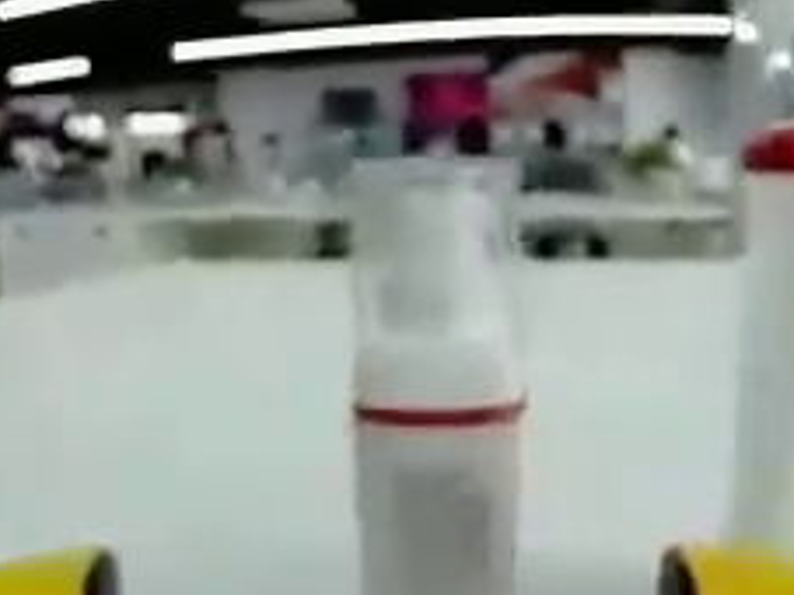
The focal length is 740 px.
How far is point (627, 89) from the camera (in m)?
4.592
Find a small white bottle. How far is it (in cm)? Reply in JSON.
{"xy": [435, 239], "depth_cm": 12.1}
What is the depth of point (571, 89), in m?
4.685
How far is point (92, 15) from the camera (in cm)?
467.5
